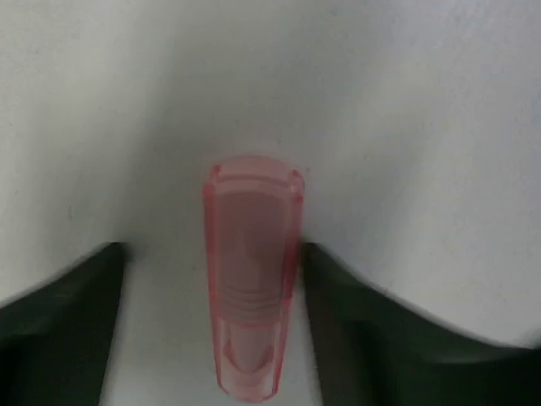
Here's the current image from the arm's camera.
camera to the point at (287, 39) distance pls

Roughly 4.9 inches

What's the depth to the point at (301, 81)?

Roughly 5.1 inches

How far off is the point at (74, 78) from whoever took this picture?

Roughly 4.9 inches

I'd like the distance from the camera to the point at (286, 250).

Roughly 5.5 inches

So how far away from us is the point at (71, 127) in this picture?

Roughly 5.1 inches

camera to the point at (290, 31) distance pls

Roughly 4.8 inches

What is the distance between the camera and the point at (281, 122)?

Roughly 5.2 inches

